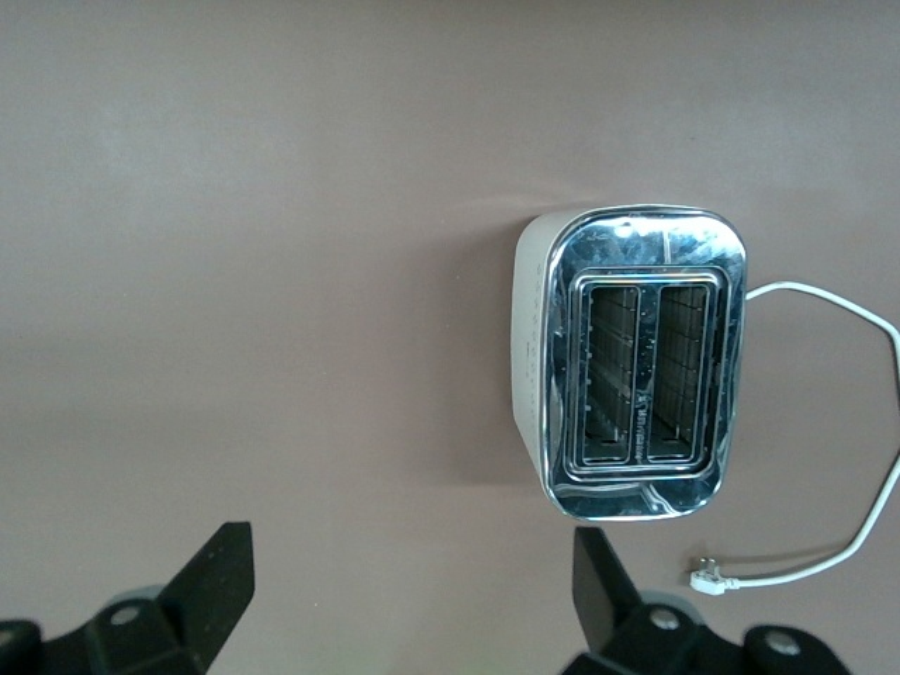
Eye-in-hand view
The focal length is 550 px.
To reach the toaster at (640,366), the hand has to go right.
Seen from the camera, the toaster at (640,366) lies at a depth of 0.412m.
